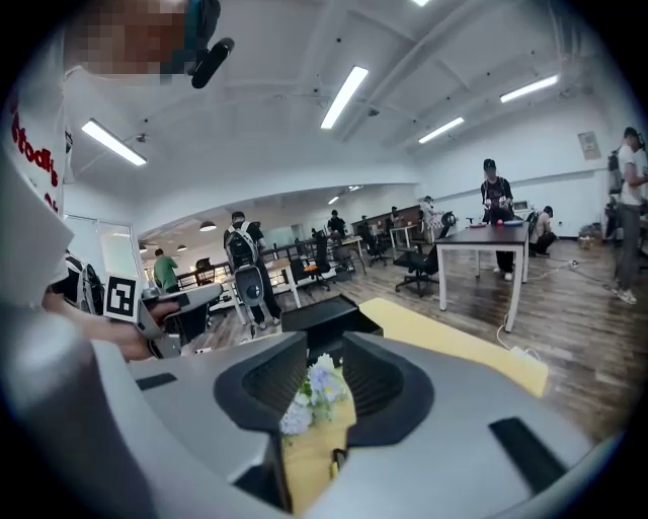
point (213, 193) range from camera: 258.6 cm
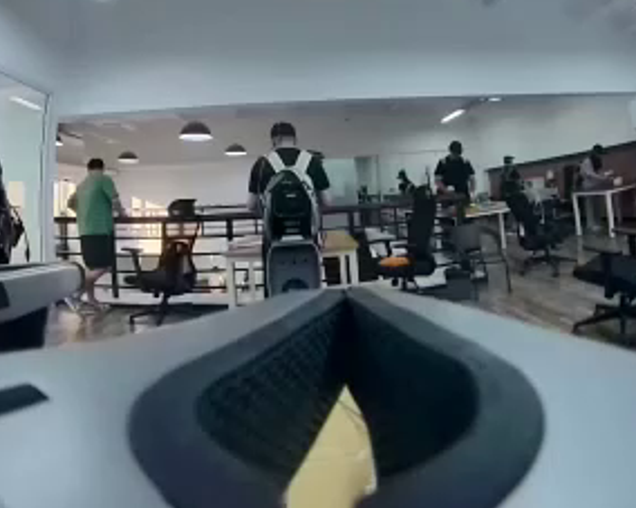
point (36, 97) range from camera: 288.9 cm
